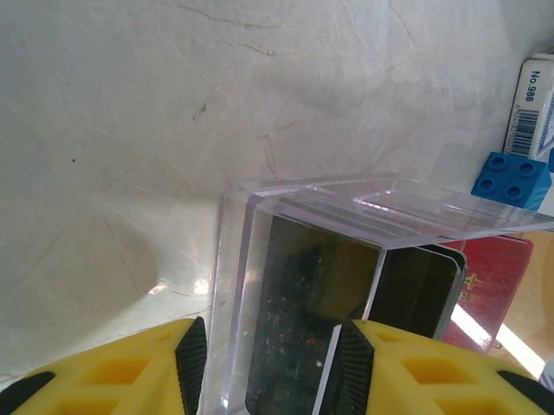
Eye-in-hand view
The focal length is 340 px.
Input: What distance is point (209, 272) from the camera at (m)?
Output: 0.111 meters
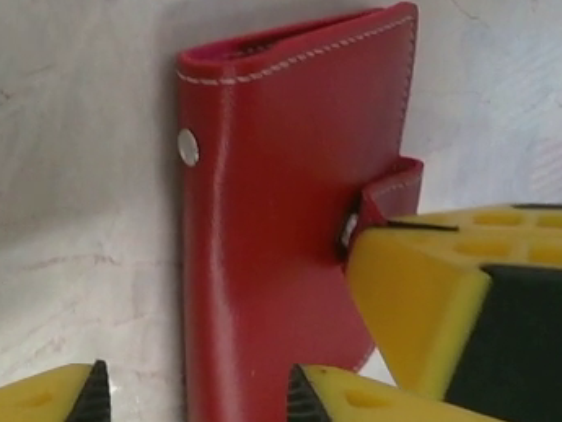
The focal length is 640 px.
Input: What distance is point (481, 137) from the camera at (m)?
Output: 0.256 meters
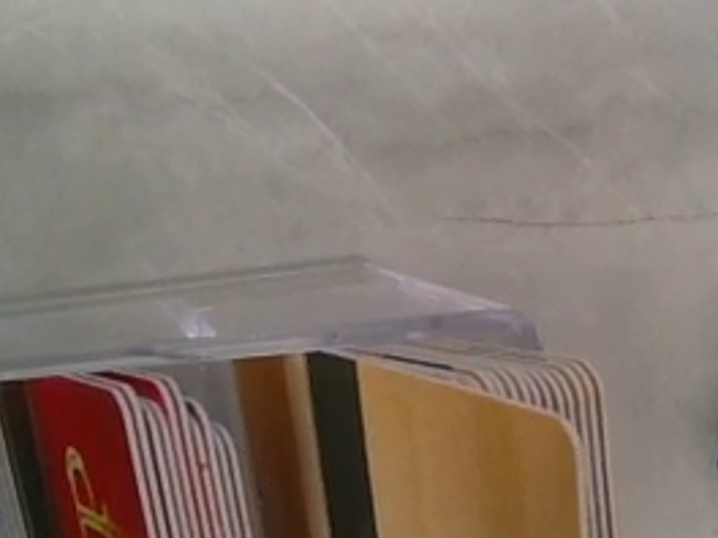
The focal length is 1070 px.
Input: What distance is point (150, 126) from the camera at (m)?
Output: 0.170 meters
